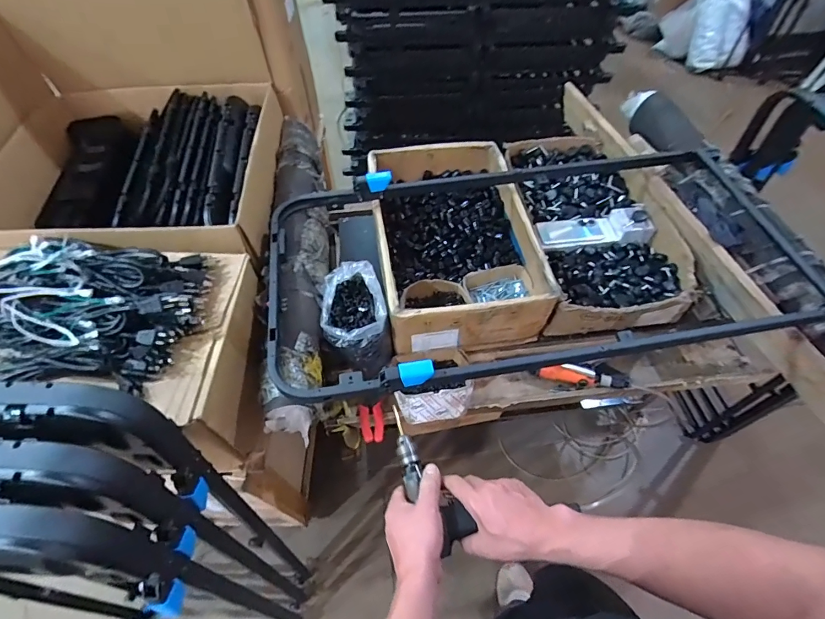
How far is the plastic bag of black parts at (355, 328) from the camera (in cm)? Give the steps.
Edge pixels: (352, 261), (367, 379)
True size parallel to the image plane ≈ 25.5 cm
Size in pixels = √((367 − 352)² + (379 − 261)²) = 119 px
Focal length ≈ 420 px
Distance = focal length × true size ÷ size in pixels = 420 × 25.5 ÷ 119 = 90.0 cm
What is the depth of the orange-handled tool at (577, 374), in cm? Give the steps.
Edge pixels: (537, 370), (629, 383)
True size parallel to the image plane ≈ 21.0 cm
Size in pixels = √((629 − 537)² + (383 − 370)²) = 93 px
Distance = focal length × true size ÷ size in pixels = 420 × 21.0 ÷ 93 = 94.8 cm
